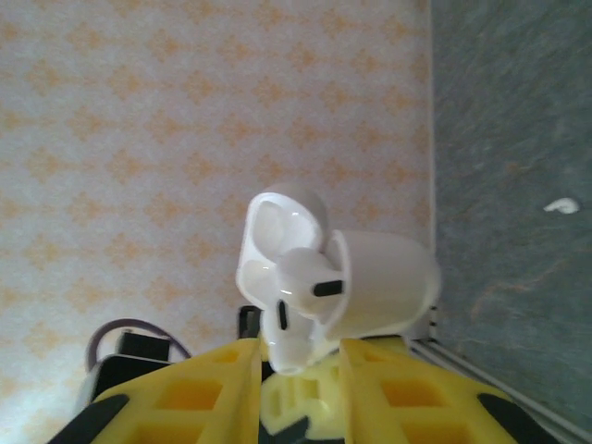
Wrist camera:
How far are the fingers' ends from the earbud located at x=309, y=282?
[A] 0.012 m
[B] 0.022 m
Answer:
[B]
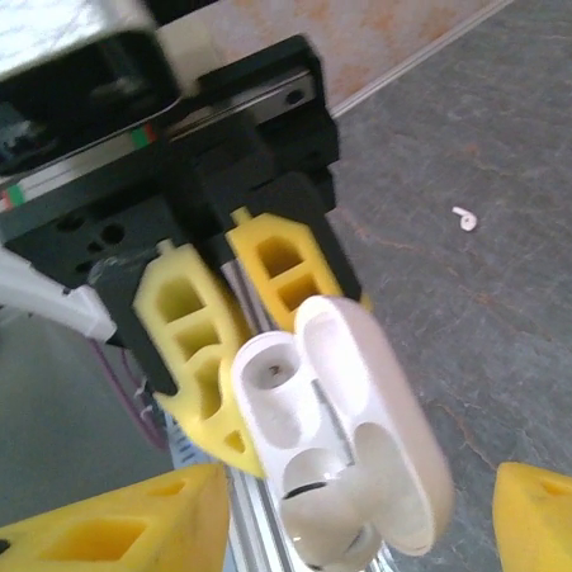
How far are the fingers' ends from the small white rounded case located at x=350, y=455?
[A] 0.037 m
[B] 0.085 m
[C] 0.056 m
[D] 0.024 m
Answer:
[D]
